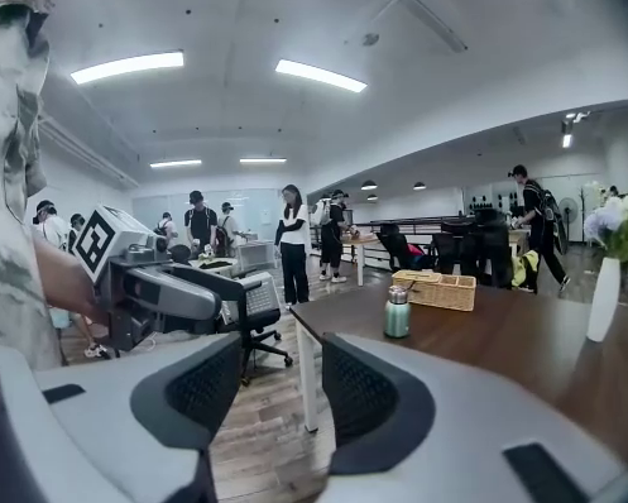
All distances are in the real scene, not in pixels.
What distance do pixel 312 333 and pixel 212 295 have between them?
0.494 meters

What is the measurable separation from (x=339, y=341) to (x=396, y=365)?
30 millimetres

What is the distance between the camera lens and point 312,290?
3.104 m

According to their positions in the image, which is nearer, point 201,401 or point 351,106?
point 201,401

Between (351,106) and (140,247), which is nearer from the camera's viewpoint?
(140,247)

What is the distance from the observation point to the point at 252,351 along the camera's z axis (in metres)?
1.553

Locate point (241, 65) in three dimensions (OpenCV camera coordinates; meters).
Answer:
(-0.876, -2.527, 1.813)

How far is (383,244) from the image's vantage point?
2583 mm

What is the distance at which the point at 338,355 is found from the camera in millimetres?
84

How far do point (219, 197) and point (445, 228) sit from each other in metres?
4.766

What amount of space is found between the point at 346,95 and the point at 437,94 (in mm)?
1517

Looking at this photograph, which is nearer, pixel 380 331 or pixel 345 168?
pixel 380 331

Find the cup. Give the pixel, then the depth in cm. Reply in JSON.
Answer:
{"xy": [397, 315], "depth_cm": 50.2}

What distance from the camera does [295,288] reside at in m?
2.516

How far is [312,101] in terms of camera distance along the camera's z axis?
2.948m

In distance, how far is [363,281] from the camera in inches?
128.83

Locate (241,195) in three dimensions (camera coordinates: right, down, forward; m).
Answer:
(-1.884, -1.498, 4.704)

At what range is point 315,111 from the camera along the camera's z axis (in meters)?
3.290
